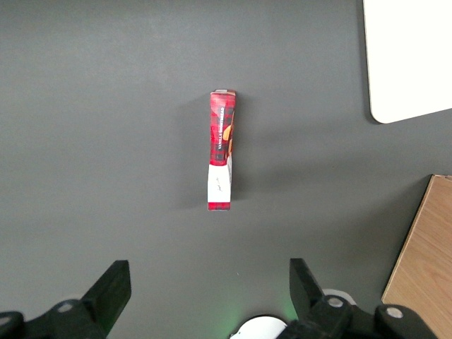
Measured along the approach axis, the fingertips are short of the red cookie box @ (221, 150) by 0.340m.
The up/down move of the end effector in its own frame that lines it up with the red cookie box is 0.037m up.
Centering the tool tip on the red cookie box calls for a sideways translation of 0.002m to the right.
